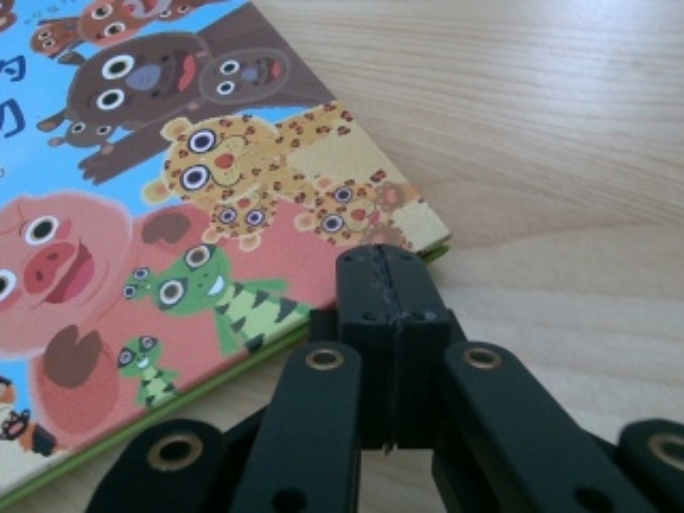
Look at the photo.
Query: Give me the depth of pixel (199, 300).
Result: 10.1 centimeters
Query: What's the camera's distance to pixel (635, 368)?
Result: 10.8 centimeters
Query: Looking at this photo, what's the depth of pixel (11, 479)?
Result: 8.7 centimeters
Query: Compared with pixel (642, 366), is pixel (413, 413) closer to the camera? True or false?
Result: true
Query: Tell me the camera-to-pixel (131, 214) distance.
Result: 11.8 centimeters
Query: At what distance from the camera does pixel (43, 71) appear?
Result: 16.4 centimeters
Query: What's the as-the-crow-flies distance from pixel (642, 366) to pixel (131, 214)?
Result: 13.0 centimeters
